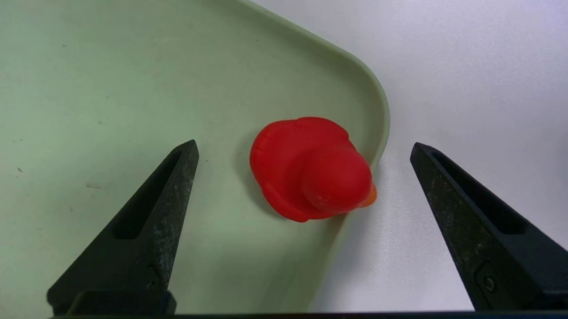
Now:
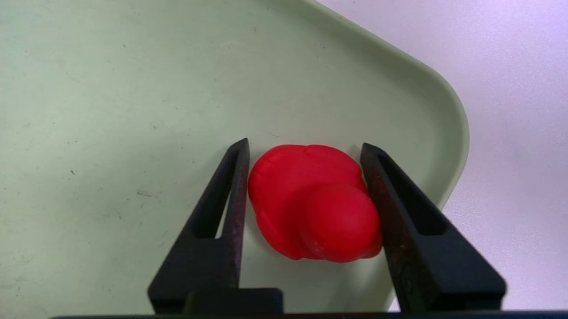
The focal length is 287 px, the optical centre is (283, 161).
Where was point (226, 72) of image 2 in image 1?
[166, 68]
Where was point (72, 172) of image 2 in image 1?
[19, 169]
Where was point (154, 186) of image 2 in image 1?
[102, 178]
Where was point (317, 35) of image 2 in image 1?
[250, 29]
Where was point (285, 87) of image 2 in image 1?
[222, 80]
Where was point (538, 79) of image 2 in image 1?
[453, 62]
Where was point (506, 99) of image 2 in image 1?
[426, 81]
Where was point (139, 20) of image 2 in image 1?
[77, 20]
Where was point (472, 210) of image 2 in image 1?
[400, 183]
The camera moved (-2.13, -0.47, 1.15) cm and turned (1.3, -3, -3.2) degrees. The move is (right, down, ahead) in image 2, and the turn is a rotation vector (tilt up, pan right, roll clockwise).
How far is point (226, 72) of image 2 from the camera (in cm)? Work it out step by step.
In image 1: (166, 68)
Lens distortion: small
Without the rotation = (166, 68) rotated by (-1.3, 3, 3.2) degrees = (189, 71)
Parallax in x = 189 - 226 = -37 px
Pixels from centre = 189 - 283 = -94 px
Depth = (focal length · move right - pixels from centre · move ahead) / parallax = (287 · (-2.13) - (-94) · 1.15) / (-37) = (-611.31 - (-108.1)) / (-37) = -503.21 / (-37) = 13.6 cm
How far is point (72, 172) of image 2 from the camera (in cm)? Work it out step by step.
In image 1: (19, 169)
Lens distortion: small
Without the rotation = (19, 169) rotated by (-1.3, 3, 3.2) degrees = (45, 161)
Parallax in x = 45 - 72 = -27 px
Pixels from centre = 45 - 283 = -238 px
Depth = (focal length · move right - pixels from centre · move ahead) / parallax = (287 · (-2.13) - (-238) · 1.15) / (-27) = (-611.31 - (-273.7)) / (-27) = -337.61 / (-27) = 12.5 cm
